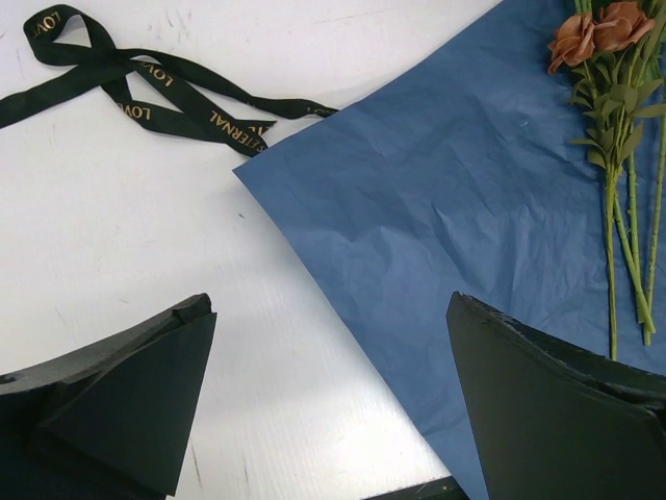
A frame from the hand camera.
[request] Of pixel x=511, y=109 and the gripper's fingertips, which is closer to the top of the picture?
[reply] pixel x=511, y=109
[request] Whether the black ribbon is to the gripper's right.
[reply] no
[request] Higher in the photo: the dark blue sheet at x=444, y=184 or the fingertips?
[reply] the dark blue sheet at x=444, y=184
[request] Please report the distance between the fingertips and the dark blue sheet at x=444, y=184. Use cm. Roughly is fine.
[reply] 25
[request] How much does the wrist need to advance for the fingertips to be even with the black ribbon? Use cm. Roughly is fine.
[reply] 30
